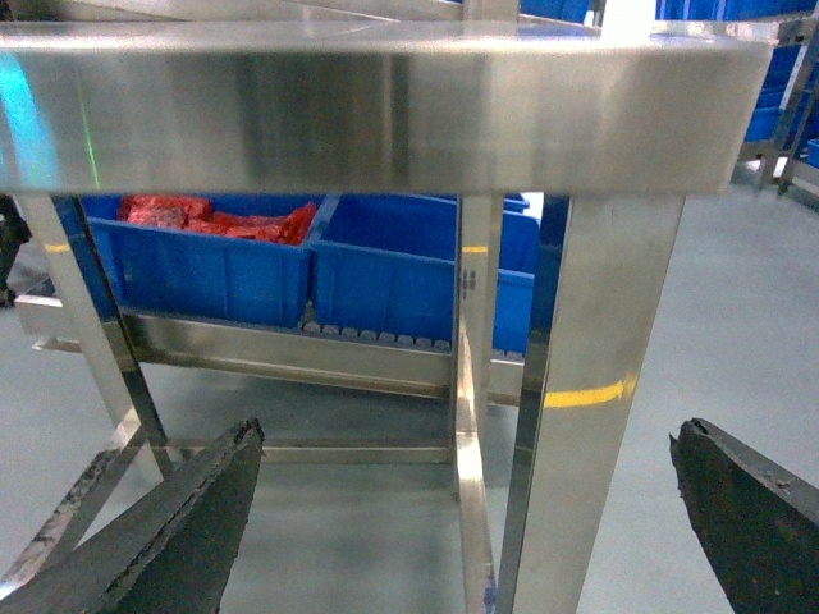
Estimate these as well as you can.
The distance from the fingertips to the table leg at pixel x=584, y=422 is 11.9 cm.
